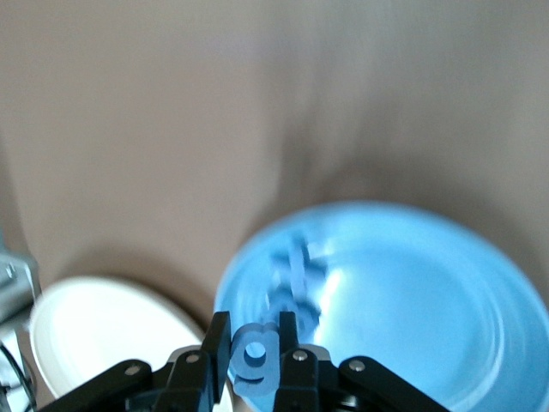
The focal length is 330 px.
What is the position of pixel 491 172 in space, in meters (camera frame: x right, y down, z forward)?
(0.114, -0.018, 0.175)

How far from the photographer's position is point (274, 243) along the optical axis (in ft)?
0.713

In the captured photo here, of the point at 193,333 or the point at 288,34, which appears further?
the point at 193,333

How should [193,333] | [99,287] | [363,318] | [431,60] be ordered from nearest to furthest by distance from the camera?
[431,60] → [363,318] → [193,333] → [99,287]

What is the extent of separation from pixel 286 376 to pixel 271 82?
0.499 feet

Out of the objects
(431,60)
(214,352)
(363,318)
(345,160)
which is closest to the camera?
(214,352)

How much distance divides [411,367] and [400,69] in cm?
19.2

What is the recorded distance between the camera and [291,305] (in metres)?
0.215

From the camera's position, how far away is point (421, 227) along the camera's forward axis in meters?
0.191

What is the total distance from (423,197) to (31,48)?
0.278 metres

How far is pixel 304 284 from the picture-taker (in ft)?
0.707

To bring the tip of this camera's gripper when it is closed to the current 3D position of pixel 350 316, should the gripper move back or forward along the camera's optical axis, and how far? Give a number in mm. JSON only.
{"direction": "forward", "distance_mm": 62}

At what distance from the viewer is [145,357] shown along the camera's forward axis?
0.296m

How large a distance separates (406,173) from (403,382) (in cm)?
11.8

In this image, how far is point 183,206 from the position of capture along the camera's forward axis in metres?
0.237

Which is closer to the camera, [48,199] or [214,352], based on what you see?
[214,352]

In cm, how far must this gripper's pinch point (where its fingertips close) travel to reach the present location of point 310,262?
6.7

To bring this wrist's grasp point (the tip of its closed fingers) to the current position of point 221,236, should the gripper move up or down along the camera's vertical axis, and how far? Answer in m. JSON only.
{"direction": "up", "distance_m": 0.039}

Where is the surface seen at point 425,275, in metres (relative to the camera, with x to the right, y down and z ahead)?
(0.092, 0.042, 0.203)

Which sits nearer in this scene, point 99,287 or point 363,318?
point 363,318

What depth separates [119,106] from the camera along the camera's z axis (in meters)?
0.224

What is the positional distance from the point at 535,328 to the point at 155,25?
281 millimetres

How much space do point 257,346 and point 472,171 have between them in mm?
142

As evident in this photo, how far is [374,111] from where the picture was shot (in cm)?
18.1

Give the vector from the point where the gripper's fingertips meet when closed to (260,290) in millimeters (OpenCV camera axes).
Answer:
(0, -1, 70)

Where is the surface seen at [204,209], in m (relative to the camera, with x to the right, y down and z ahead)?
(-0.050, 0.002, 0.232)

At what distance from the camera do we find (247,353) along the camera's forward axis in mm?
143
